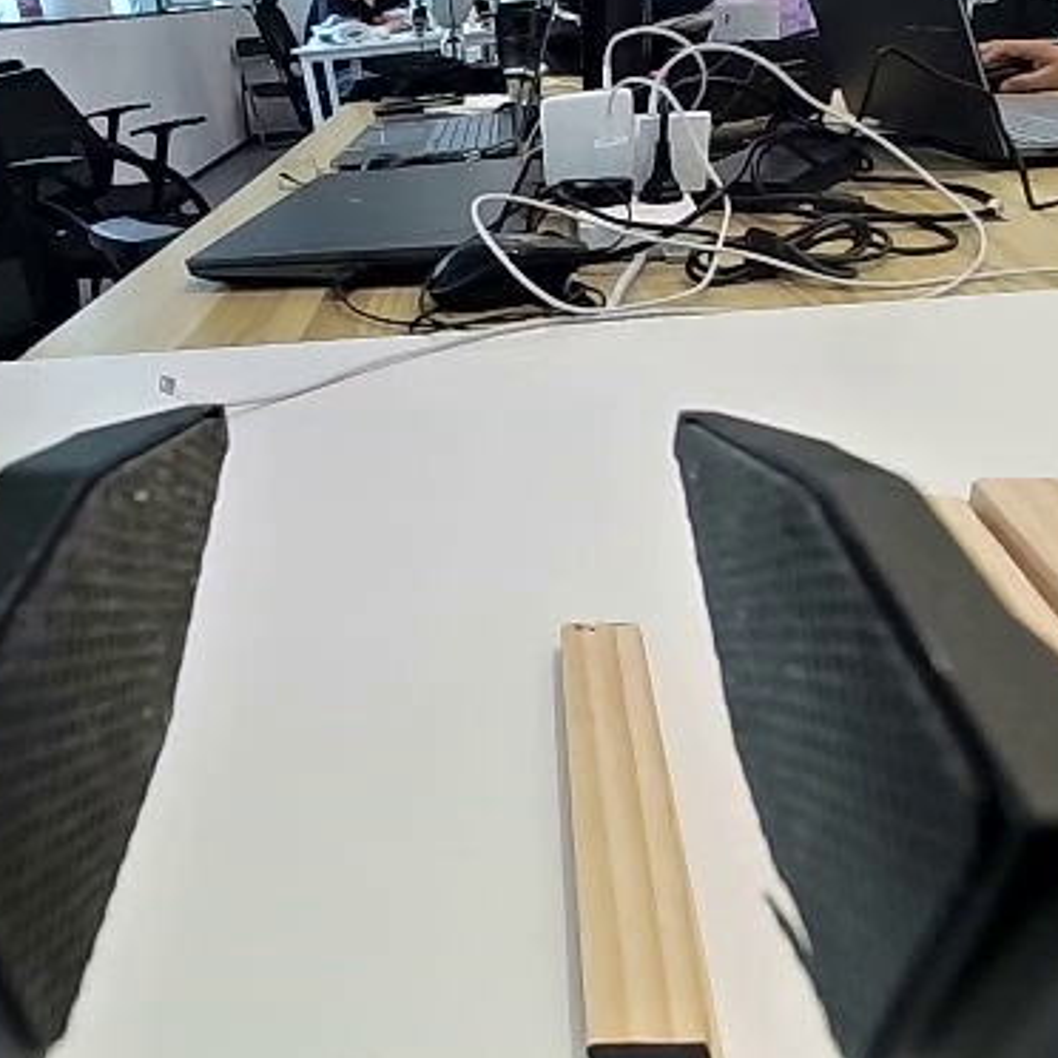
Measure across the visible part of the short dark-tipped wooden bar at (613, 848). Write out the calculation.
Physical span ≈ 2.4 cm
Opposite edges: (570, 852), (680, 842)
Span in the image = sqrt((680 - 570)^2 + (852 - 842)^2) = 110 px
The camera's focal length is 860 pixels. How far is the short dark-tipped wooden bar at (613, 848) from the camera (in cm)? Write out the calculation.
Distance = focal length * physical span / span in the image = 860 * 2.4 / 110 = 18.8 cm
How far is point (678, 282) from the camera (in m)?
0.573
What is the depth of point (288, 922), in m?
0.190
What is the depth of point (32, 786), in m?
0.062
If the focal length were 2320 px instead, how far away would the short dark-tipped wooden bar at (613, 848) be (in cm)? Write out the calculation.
Distance = focal length * physical span / span in the image = 2320 * 2.4 / 110 = 50.6 cm
